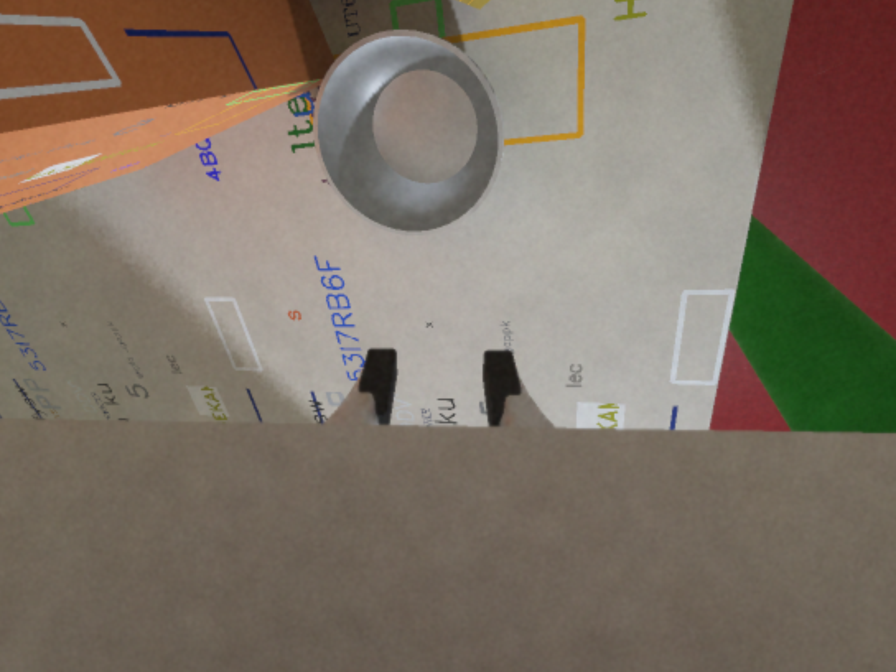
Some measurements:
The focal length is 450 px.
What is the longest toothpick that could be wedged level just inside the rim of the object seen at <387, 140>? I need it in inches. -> approx. 3.1 in
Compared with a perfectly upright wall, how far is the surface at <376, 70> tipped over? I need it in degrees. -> approx. 32°
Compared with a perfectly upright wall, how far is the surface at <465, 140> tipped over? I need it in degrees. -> approx. 89°
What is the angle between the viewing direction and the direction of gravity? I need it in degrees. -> approx. 36°
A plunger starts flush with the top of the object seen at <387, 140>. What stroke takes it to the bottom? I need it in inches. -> approx. 1.3 in
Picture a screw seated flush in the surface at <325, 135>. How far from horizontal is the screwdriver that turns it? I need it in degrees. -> approx. 8°
